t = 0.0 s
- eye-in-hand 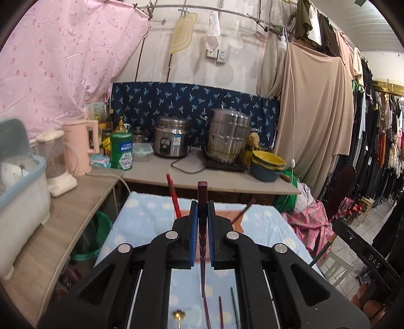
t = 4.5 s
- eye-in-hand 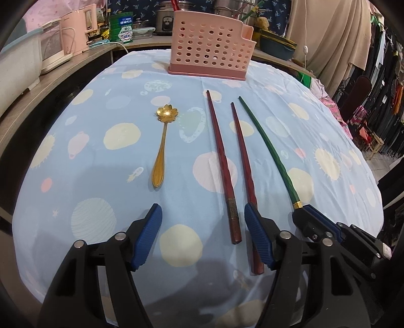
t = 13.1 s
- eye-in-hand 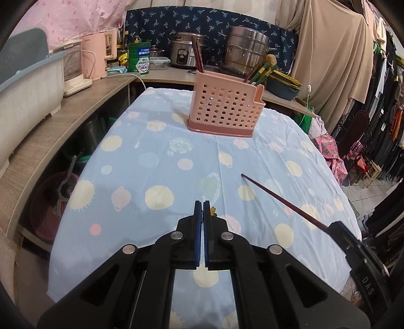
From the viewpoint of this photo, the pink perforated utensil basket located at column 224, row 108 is 13.7 inches away.
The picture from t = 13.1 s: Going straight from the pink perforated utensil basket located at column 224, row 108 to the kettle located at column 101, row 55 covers 24.8 inches.
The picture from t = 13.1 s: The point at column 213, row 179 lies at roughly 11.2 inches from the camera.
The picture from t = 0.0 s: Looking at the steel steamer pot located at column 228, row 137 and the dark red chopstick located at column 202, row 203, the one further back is the steel steamer pot.
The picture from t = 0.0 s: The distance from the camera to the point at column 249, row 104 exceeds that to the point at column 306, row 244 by 19.2 inches.
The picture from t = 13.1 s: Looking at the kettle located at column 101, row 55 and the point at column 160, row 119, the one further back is the kettle located at column 101, row 55.
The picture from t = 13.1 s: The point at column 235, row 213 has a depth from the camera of 9.5 inches.
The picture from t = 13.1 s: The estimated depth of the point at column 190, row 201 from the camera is 9.6 inches.
